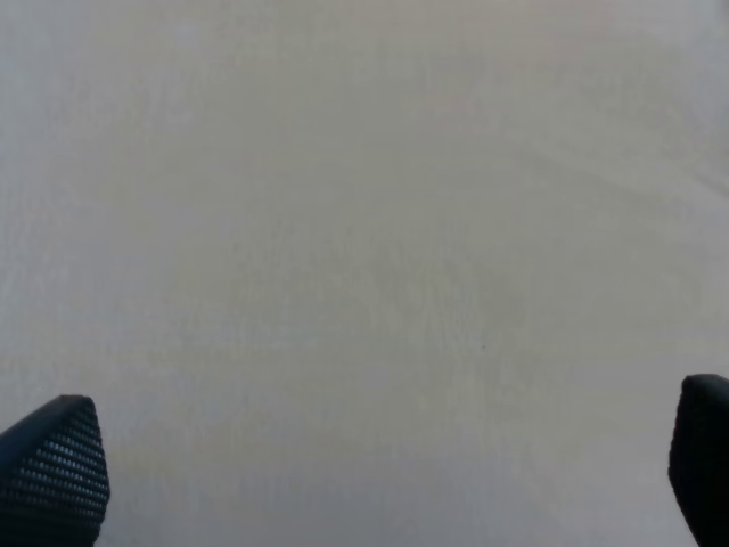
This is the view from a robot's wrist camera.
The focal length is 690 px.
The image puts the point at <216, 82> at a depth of 52.1 centimeters.
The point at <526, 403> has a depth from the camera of 38.5 centimeters.
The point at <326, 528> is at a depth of 35.0 centimeters.
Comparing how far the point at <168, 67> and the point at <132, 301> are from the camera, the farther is the point at <168, 67>.
